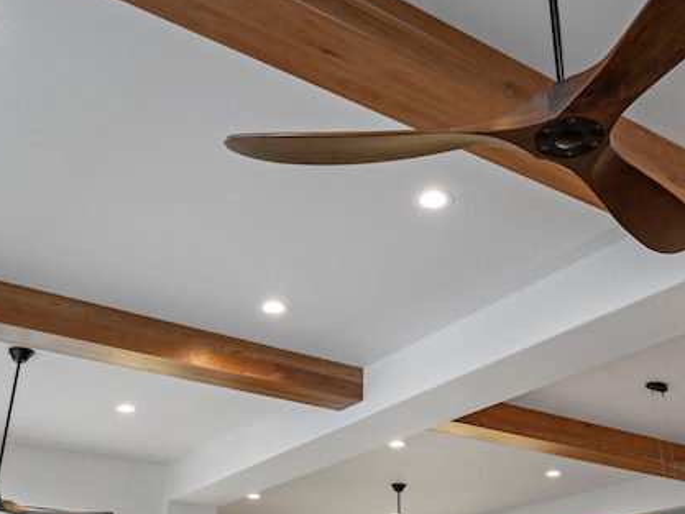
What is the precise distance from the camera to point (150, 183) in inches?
131

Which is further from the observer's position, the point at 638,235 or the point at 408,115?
the point at 408,115

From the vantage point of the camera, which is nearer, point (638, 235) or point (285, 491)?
point (638, 235)

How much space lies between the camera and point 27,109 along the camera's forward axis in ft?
9.65

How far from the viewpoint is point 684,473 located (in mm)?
6231

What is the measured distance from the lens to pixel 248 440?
601cm

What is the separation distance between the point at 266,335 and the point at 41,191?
160 centimetres

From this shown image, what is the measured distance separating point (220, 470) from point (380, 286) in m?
2.84

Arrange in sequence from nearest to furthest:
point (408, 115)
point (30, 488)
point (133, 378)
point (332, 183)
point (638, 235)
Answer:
point (638, 235)
point (408, 115)
point (332, 183)
point (133, 378)
point (30, 488)

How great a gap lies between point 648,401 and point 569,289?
6.67 feet

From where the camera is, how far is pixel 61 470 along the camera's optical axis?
674 centimetres

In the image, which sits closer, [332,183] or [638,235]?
[638,235]

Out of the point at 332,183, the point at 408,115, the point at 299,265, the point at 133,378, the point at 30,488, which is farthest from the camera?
the point at 30,488

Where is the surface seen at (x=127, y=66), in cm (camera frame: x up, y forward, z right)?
(58, 272, -66)

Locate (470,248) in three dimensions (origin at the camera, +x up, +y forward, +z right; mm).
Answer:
(35, 3705, 553)

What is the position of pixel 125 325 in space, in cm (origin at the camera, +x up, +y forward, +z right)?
(-35, 441, -109)

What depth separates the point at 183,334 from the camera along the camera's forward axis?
4.55 metres

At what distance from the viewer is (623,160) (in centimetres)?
184

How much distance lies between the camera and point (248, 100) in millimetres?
2849

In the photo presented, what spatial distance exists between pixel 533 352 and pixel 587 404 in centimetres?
180

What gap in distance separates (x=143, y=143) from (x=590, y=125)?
1.83m

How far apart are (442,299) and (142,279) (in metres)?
1.42

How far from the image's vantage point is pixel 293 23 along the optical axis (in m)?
2.25
